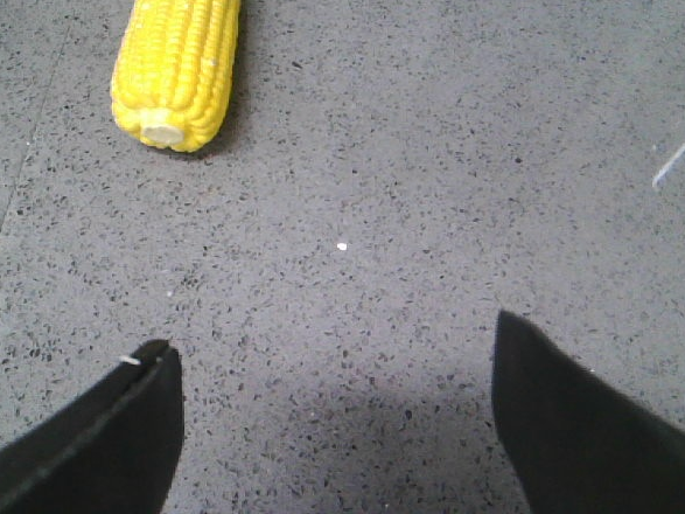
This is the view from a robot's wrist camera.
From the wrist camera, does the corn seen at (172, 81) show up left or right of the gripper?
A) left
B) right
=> A
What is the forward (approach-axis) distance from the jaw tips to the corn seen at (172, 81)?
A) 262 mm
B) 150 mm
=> B
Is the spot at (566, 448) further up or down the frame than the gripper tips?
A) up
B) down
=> B
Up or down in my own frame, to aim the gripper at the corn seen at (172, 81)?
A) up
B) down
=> A
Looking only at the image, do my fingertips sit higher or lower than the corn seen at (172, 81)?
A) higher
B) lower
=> B
